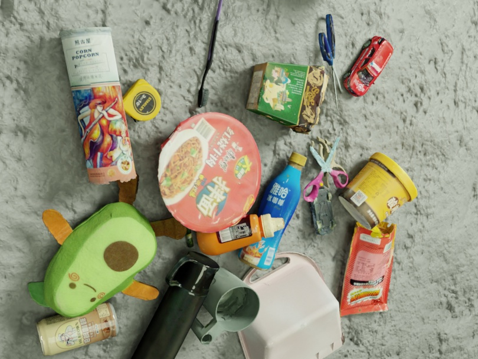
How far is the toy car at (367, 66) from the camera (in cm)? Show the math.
Edge pixels: (386, 39), (350, 94)
True span ~ 12.2 cm
Span in the image = sqrt((386 - 350)**2 + (94 - 39)**2) = 66 px
Focal length ~ 540 px
Depth = focal length * true span / span in the image = 540 * 12.2 / 66 = 99.8 cm
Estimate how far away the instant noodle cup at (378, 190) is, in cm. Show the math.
Edge pixels: (349, 214), (401, 167)
True span ~ 13.6 cm
Span in the image = sqrt((401 - 349)**2 + (214 - 167)**2) = 70 px
Depth = focal length * true span / span in the image = 540 * 13.6 / 70 = 104.9 cm
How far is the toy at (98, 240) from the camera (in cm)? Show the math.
Edge pixels: (48, 230), (186, 230)
True span ~ 21.4 cm
Span in the image = 186 - 48 = 138 px
Depth = focal length * true span / span in the image = 540 * 21.4 / 138 = 83.7 cm
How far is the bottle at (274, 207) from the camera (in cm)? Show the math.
Edge pixels: (300, 153), (251, 267)
True span ~ 22.3 cm
Span in the image = sqrt((300 - 251)**2 + (267 - 153)**2) = 124 px
Depth = focal length * true span / span in the image = 540 * 22.3 / 124 = 97.1 cm
